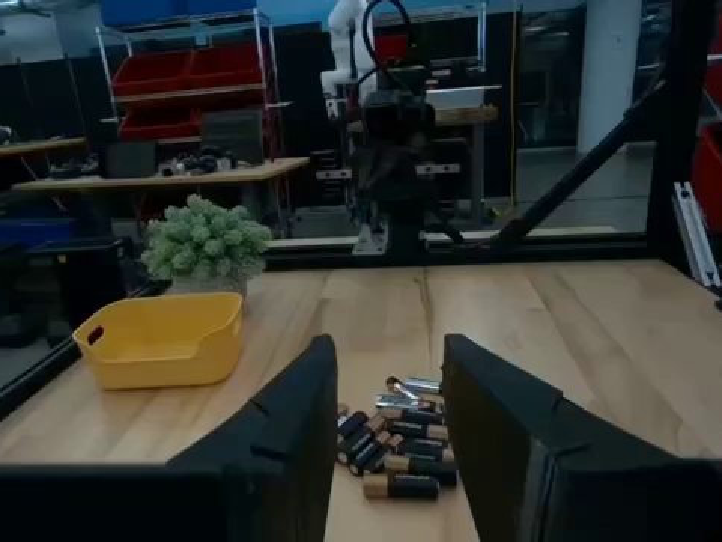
Question: From the gripper camera's point of view, where exactly is the black-and-copper Duracell battery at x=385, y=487? Please answer with x, y, z in cm using the axes x forward, y left, z up.
Answer: [31.4, -3.2, -13.7]

Question: What translation vector, in cm, points from the camera to the plant? Axes: x forward, y left, z up.
Answer: [56.6, 15.3, 3.7]

